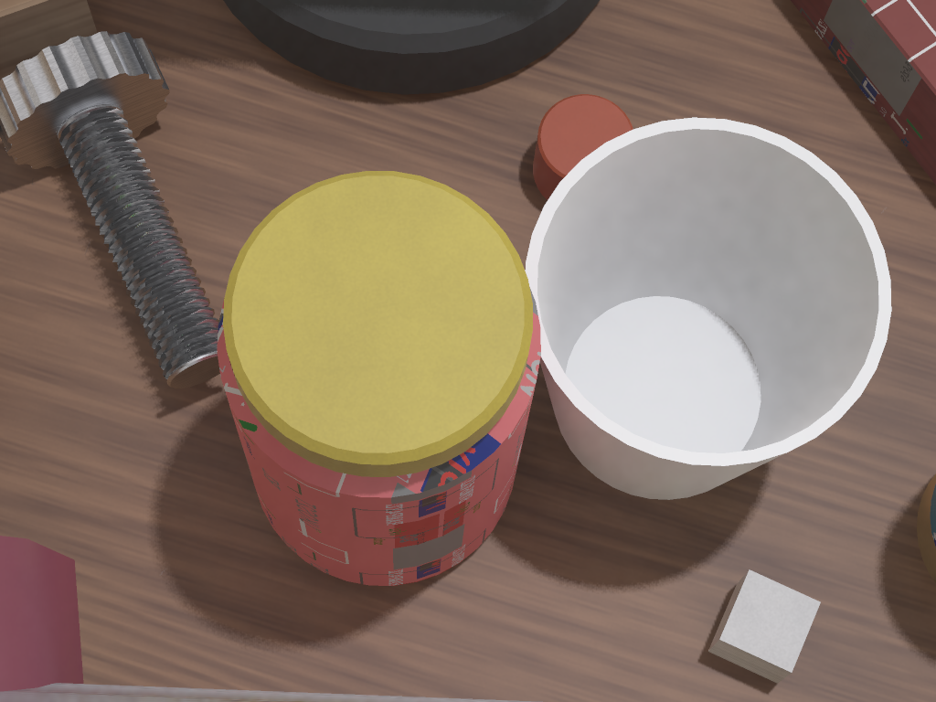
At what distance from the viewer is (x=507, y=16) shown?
55.2cm

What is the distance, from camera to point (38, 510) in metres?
0.542

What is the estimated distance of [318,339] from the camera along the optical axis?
0.422m

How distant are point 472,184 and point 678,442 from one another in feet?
0.317

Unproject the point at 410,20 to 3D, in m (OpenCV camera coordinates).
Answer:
(-0.016, -0.092, 0.550)

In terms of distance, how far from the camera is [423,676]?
53.1cm

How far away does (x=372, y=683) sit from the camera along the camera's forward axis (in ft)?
1.741

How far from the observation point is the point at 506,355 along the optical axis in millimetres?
422

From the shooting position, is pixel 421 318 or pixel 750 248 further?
pixel 750 248

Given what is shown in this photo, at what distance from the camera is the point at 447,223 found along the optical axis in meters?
0.430

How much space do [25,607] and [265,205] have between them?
0.232 metres

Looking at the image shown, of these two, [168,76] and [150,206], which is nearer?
[150,206]

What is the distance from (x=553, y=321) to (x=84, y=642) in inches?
6.02

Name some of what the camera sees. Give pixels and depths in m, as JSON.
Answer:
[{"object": "bolt", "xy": [95, 133], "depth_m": 0.539}, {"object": "cube", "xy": [764, 626], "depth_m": 0.518}]

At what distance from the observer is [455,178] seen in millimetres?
574

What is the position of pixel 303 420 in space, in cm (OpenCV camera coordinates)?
(-3.5, 1.4, 41.6)

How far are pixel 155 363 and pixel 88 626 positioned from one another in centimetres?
7.6

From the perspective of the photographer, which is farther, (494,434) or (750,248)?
(750,248)
